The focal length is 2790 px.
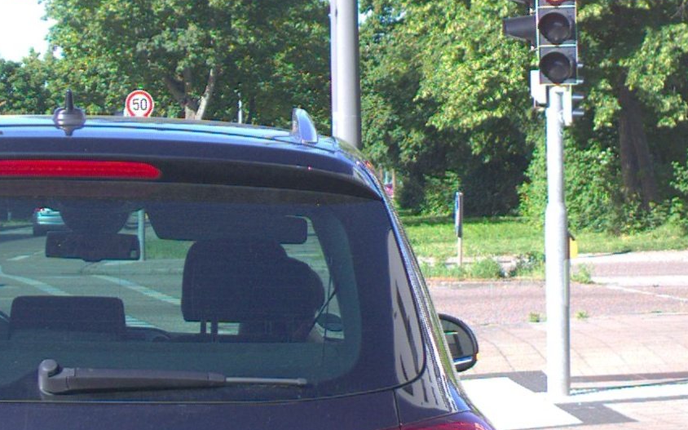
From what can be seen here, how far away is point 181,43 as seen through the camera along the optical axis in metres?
67.6

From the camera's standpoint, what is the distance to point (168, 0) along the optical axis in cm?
6815

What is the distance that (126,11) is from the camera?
6687 cm

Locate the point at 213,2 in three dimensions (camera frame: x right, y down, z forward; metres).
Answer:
(-3.14, -5.05, 67.00)

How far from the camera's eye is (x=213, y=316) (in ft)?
15.8

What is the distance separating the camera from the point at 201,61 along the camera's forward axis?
69.6 meters

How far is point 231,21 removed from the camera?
6821cm

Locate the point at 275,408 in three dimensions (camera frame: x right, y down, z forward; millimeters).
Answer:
(-116, 327, 4761)

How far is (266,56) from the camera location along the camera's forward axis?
229ft

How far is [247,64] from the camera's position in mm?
68678

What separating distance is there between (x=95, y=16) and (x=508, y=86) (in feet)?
68.1

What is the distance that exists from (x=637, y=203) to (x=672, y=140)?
8.70 feet

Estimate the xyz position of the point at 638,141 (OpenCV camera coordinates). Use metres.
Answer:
(6.20, -1.53, 59.13)

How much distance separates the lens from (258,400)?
15.5 ft

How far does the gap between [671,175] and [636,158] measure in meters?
6.87
